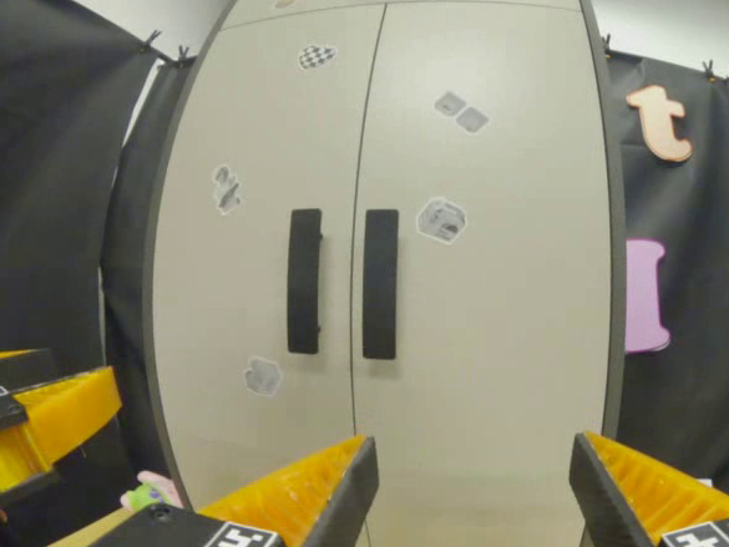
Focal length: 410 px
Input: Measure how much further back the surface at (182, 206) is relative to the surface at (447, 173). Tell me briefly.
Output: The extra depth of the surface at (182, 206) over the surface at (447, 173) is 6.1 cm.
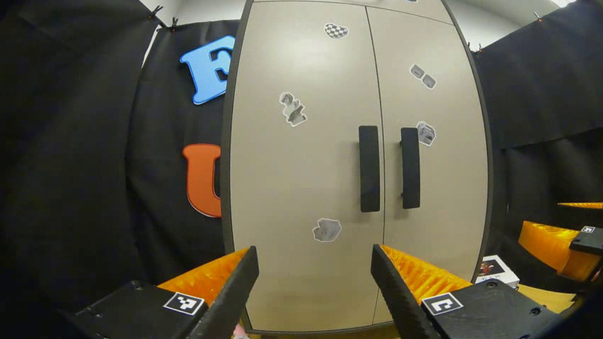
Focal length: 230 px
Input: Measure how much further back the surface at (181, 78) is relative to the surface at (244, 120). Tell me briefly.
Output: The extra depth of the surface at (181, 78) over the surface at (244, 120) is 36.6 cm.
